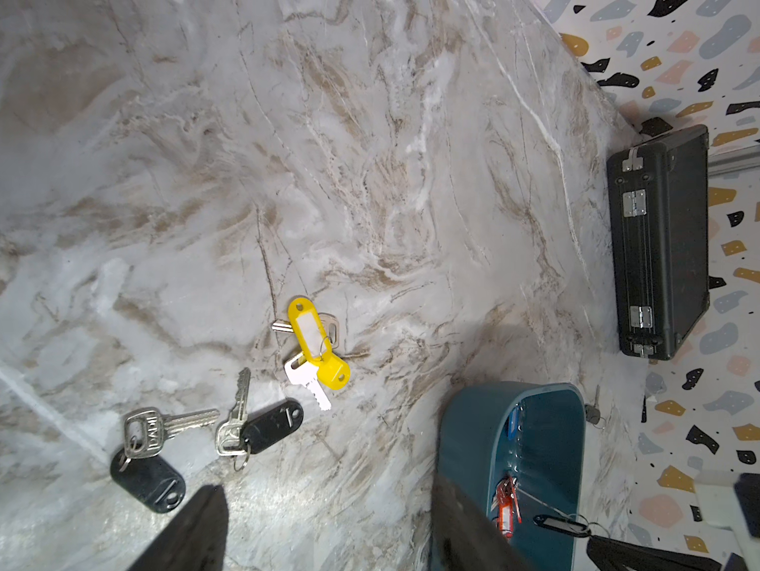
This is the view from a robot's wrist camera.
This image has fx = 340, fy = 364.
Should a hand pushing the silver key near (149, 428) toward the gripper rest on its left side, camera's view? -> yes
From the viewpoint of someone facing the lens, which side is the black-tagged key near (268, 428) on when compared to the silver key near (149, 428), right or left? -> left
